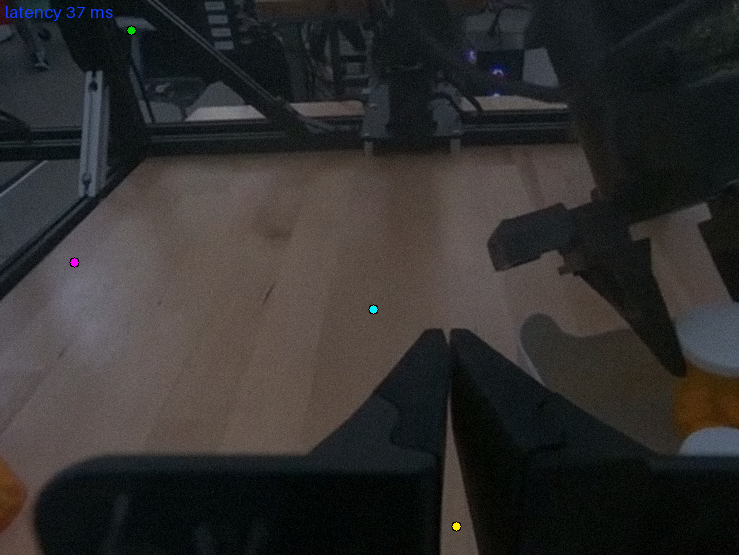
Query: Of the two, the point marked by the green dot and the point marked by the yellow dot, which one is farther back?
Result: point marked by the green dot
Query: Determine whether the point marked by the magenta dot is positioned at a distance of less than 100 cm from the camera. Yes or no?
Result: yes
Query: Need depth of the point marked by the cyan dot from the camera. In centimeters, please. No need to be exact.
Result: 39
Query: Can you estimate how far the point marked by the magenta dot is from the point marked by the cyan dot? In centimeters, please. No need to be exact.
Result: 29
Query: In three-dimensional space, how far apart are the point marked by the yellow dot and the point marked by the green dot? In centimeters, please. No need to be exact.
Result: 65
